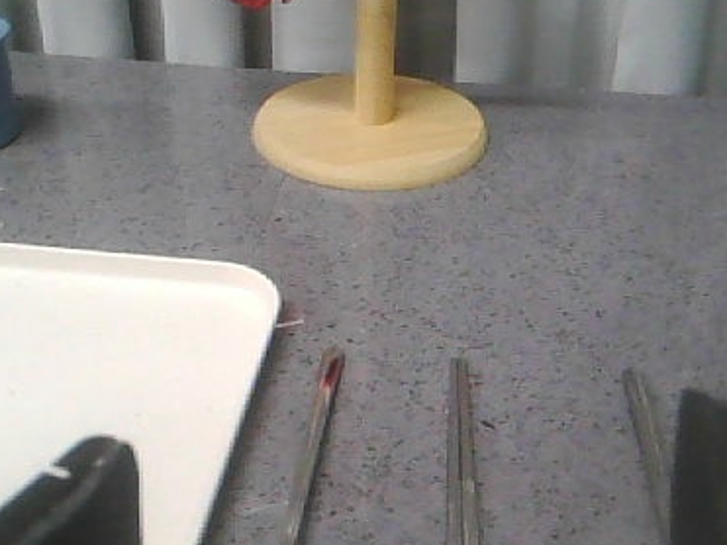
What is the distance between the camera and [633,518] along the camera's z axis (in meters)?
0.356

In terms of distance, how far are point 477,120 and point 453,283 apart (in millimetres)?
165

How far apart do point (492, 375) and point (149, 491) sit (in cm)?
15.1

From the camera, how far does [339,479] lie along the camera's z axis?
37.0cm

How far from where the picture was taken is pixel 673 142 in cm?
61.6

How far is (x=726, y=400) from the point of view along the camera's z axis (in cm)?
40.9

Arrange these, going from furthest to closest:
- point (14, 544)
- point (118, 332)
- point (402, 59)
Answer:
point (402, 59), point (118, 332), point (14, 544)

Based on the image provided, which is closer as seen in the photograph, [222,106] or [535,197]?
[535,197]

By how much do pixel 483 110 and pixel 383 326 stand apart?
25.2 centimetres

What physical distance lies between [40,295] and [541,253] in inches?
9.83

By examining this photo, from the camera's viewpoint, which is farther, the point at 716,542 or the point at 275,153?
the point at 275,153

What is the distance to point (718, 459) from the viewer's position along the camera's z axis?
0.101m

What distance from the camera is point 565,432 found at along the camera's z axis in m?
0.393

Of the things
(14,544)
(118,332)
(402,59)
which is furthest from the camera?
(402,59)

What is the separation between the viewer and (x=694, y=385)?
418mm

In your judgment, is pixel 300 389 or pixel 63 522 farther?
pixel 300 389

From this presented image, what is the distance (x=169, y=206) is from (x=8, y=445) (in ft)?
0.615

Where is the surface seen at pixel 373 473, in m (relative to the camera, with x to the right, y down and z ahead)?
(0.004, 0.077, 0.373)

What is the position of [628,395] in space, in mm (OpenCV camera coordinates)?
(113, 52, 412)

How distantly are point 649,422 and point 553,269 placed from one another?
0.115 metres

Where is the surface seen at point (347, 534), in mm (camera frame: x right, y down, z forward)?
(-5, 93, 349)

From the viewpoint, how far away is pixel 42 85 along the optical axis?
2.193 feet

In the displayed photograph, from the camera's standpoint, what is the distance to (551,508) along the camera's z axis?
14.15 inches
